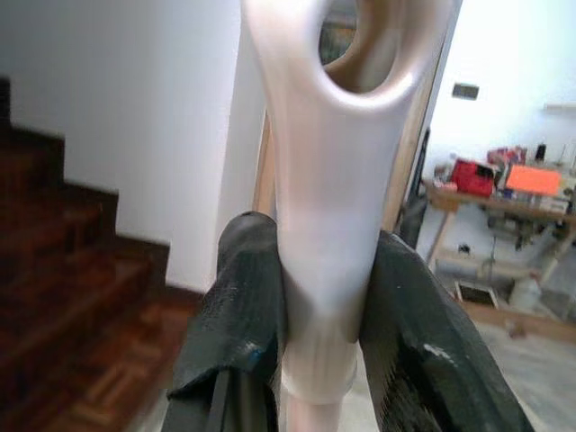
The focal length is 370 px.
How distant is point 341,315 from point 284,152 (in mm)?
38

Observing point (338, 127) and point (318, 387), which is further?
point (318, 387)

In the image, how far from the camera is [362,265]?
0.236 feet

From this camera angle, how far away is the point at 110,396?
35.97 inches

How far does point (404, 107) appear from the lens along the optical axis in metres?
0.061

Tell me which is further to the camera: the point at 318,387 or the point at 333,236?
the point at 318,387

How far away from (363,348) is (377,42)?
0.066 meters

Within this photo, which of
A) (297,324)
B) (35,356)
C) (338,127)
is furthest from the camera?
(35,356)

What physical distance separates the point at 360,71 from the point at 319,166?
0.87 inches

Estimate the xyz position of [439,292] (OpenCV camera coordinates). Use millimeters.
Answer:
(28, 14, 68)

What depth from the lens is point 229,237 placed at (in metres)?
0.087

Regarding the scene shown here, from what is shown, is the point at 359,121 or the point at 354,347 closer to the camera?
the point at 359,121

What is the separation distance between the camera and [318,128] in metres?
0.057

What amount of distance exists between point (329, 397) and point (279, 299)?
0.165 feet

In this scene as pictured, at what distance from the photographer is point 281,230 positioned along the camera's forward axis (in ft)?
0.233

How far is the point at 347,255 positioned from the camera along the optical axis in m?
0.069

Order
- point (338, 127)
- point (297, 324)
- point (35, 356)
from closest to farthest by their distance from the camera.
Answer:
point (338, 127) → point (297, 324) → point (35, 356)

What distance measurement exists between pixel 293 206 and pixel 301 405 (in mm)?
68

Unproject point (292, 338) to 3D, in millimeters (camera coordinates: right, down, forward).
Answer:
(0, 28, 84)

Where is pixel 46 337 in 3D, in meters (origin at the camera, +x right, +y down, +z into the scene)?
(-0.589, 0.291, 0.876)

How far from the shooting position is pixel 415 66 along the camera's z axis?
6.2cm

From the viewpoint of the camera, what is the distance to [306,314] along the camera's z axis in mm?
77

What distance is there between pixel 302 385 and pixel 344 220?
55 millimetres
